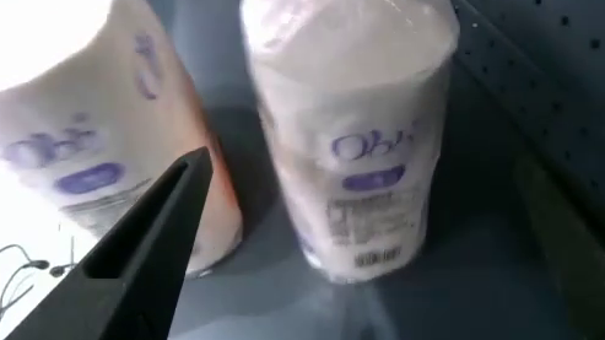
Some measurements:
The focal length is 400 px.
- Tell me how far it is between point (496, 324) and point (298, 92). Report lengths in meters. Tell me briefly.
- Straight-line distance, point (496, 324) to point (298, 92): 0.171 meters.
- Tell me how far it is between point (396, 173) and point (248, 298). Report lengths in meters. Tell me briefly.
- Straight-line distance, point (396, 173) to point (248, 298): 0.121 meters.
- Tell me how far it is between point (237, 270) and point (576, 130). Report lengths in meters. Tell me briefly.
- Straight-line distance, point (237, 270) to point (576, 130): 0.226 meters.
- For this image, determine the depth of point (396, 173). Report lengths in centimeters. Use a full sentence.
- The distance from the camera to point (396, 173) is 16.5 centimeters.
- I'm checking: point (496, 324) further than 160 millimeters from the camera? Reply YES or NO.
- YES
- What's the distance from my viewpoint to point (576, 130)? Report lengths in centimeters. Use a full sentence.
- In this image, the depth of point (576, 130) is roughly 23.9 centimeters.
